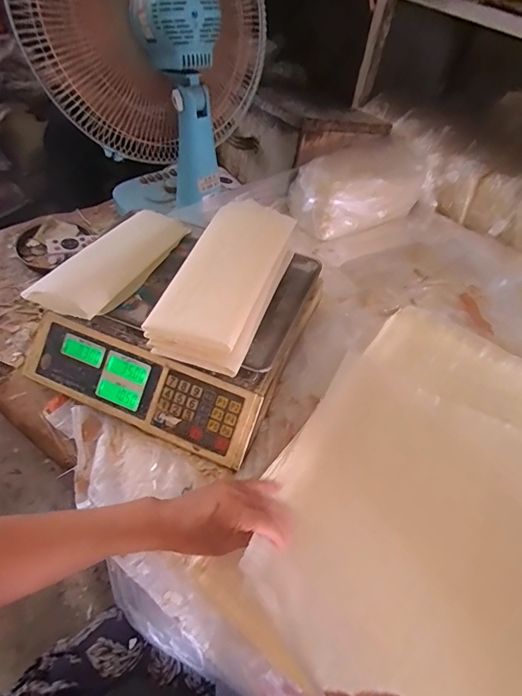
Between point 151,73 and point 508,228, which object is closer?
point 151,73

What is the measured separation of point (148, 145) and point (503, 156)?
0.745m

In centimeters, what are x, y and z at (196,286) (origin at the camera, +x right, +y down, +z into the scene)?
(-7.5, -7.1, 45.5)

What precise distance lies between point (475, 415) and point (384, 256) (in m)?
0.371

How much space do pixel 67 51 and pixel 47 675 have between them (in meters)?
0.824

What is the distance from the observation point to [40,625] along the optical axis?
767 millimetres

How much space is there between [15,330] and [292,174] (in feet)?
1.951

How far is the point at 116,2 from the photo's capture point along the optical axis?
62.1cm

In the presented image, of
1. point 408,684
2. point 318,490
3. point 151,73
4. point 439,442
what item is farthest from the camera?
point 151,73

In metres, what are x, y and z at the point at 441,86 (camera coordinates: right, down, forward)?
(0.508, -0.734, 1.106)

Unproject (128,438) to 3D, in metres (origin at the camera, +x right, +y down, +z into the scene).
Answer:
(-0.173, 0.118, 0.514)

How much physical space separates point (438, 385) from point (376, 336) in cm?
11.5

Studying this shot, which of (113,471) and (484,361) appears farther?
(484,361)

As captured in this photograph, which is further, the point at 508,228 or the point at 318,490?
the point at 508,228

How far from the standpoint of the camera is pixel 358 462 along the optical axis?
500 millimetres

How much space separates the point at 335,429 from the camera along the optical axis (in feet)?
1.695

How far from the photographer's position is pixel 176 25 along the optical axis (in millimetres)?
536

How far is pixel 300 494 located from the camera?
18.25 inches

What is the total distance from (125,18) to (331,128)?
0.404 metres

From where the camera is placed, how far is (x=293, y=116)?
2.496 feet

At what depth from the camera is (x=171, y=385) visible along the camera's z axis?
49.7 centimetres

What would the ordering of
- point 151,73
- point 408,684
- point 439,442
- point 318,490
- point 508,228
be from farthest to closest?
point 508,228 → point 151,73 → point 439,442 → point 318,490 → point 408,684

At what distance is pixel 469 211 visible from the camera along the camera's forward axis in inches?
33.57
